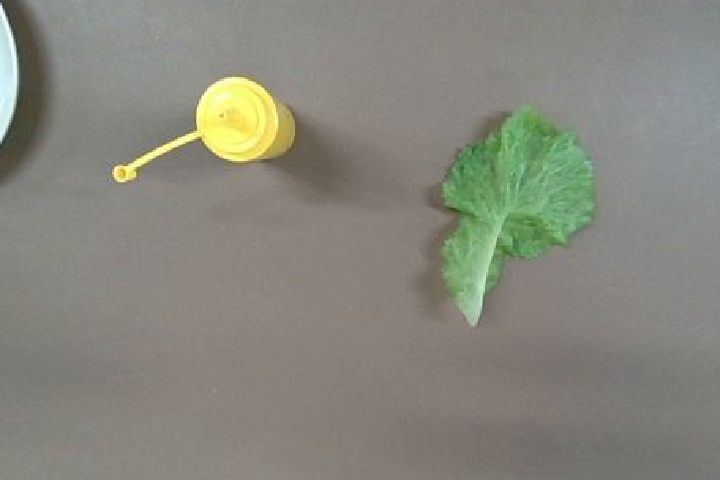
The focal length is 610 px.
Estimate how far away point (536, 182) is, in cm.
48.9
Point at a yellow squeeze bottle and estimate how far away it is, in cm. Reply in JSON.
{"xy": [243, 122], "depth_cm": 34.6}
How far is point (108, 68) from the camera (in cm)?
47.9
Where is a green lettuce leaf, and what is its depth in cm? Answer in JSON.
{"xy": [518, 183], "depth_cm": 48.7}
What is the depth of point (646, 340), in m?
0.54
